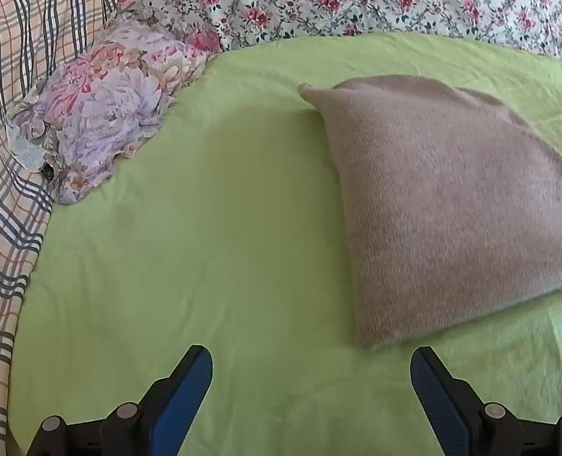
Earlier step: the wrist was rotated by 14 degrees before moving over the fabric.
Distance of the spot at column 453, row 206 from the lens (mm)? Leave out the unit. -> 167
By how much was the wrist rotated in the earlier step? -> 14 degrees
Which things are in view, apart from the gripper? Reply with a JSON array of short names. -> ["green sheet", "brownish-pink fabric item", "crumpled pastel floral cloth", "plaid fabric", "white fabric with red flowers"]
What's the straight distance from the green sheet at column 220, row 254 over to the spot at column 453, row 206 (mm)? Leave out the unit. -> 172
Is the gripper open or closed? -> Open
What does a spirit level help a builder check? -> It shows whether a surface is perfectly horizontal or vertical.
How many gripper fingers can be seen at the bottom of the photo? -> Two
